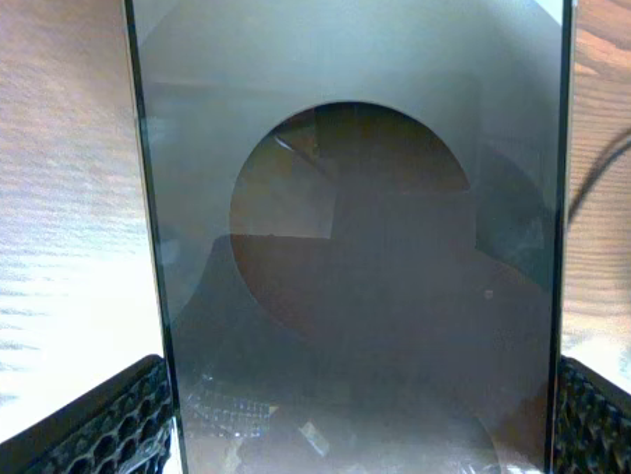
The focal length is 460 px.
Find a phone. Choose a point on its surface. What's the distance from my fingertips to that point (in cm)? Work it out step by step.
Where the fingertips would meet: at (357, 383), depth ≈ 9.5 cm
Phone: at (353, 94), depth ≈ 7.7 cm
Forward = object depth - fingertip depth = 7.7 - 9.5 = -1.8 cm
Right of the fingertips ≈ 0.0 cm
Down from the fingertips ≈ -5.5 cm
Straight-line distance = sqrt(forward^2 + right^2 + down^2) = sqrt((-1.8)^2 + 0.0^2 + (-5.5)^2) = 5.8 cm
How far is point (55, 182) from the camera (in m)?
0.192
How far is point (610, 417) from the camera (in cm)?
7.6
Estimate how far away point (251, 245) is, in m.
0.082
